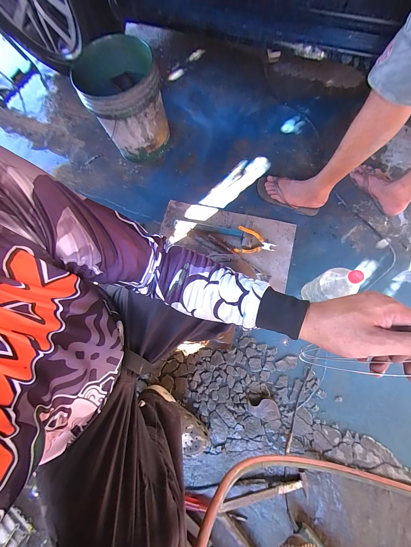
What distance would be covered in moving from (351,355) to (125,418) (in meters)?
0.418

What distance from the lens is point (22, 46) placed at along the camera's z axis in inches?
45.74

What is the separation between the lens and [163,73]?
1.209 m

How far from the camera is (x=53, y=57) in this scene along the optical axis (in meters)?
1.118

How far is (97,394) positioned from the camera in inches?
15.52

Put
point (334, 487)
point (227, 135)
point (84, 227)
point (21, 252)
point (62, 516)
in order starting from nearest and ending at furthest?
point (21, 252) → point (84, 227) → point (62, 516) → point (334, 487) → point (227, 135)

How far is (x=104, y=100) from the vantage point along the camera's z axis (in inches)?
29.21

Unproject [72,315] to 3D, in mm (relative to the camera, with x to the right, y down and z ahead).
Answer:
(-172, 54, 288)

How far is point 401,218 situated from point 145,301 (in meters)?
1.047

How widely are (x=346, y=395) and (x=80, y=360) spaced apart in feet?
2.646

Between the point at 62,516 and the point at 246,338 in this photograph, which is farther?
the point at 246,338

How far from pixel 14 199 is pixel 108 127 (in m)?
0.874

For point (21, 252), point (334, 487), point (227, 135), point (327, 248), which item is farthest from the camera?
point (227, 135)

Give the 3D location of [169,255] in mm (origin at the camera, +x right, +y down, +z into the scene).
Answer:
(-54, -27, 338)

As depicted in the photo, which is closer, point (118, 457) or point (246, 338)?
point (118, 457)

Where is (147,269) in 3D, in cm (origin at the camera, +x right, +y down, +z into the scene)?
(-8.5, -0.6, 32.4)

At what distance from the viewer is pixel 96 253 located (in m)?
0.267

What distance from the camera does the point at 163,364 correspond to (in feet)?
2.624

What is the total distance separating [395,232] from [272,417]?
2.762 ft

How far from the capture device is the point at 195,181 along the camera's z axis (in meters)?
0.988

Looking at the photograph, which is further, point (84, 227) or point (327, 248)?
point (327, 248)

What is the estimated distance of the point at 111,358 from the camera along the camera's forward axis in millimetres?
407

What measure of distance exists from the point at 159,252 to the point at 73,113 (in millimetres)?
1290
